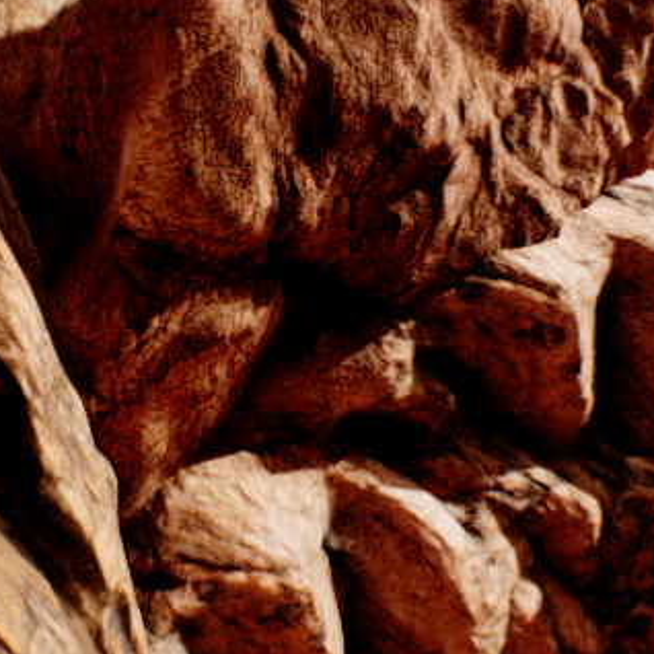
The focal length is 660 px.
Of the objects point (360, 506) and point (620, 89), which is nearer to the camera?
point (360, 506)

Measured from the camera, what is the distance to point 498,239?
1248 cm

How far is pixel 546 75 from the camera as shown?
42.8ft

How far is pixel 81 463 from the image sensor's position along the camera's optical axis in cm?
885

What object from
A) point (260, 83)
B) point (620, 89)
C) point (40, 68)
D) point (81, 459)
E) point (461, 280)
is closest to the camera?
point (81, 459)

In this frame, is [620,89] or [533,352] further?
[620,89]

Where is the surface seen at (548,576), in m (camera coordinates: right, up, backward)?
(3.72, -4.09, -11.95)

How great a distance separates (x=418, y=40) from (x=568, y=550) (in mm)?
8988

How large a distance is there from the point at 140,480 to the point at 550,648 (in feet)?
23.3

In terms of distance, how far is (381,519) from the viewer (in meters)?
11.7

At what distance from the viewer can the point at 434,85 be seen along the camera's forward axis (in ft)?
36.3

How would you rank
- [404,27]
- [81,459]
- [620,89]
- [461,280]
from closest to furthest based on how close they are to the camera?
1. [81,459]
2. [404,27]
3. [461,280]
4. [620,89]

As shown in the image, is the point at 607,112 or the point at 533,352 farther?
the point at 607,112

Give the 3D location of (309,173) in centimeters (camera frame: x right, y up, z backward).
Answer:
(-29, 255, -1048)

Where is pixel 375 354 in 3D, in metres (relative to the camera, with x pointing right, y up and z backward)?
(0.87, -0.41, -12.16)

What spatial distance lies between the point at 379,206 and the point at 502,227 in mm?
2700

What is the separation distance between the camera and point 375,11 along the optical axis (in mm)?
10710

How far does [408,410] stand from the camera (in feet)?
39.5

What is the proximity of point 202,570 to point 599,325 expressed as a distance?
8457 millimetres

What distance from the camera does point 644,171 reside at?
50.9ft

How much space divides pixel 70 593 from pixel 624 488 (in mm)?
9250

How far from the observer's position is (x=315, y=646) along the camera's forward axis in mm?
10388

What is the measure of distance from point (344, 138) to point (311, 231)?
5.30 feet
